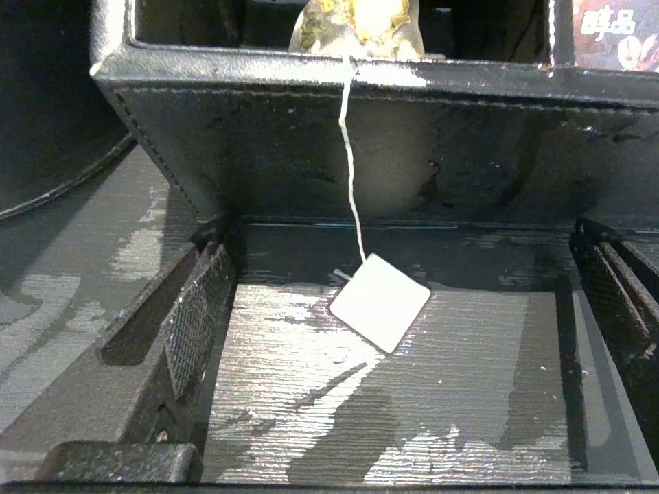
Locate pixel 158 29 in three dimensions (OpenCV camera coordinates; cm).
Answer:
(-3.3, -4.2, 9.1)

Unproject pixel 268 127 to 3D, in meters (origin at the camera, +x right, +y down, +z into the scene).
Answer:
(-0.012, -0.023, 0.089)

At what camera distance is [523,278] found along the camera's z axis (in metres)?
0.12

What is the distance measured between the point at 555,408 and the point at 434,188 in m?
0.07

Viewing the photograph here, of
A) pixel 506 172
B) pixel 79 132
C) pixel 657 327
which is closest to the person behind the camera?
pixel 657 327

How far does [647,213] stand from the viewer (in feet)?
0.38

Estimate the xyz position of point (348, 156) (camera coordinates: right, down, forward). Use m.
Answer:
(0.004, -0.020, 0.098)

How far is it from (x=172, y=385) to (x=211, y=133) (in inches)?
1.92

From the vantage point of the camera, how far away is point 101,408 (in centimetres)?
6.8

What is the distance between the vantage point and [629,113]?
81 mm

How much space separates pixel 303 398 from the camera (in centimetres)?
11.7

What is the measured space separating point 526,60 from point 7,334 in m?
0.14

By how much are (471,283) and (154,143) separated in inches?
3.44

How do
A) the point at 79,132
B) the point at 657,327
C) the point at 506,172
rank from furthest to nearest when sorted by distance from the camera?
the point at 79,132 → the point at 506,172 → the point at 657,327

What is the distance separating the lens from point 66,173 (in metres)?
0.13

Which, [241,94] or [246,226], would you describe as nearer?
[241,94]

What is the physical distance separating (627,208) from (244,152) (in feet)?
0.33

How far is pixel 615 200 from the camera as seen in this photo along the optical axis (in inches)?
4.34

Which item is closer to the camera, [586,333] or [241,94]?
[241,94]

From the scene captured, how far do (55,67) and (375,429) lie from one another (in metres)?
0.12

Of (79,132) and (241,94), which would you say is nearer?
(241,94)

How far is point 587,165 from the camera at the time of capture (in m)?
0.10

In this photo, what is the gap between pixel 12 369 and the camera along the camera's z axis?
120 millimetres
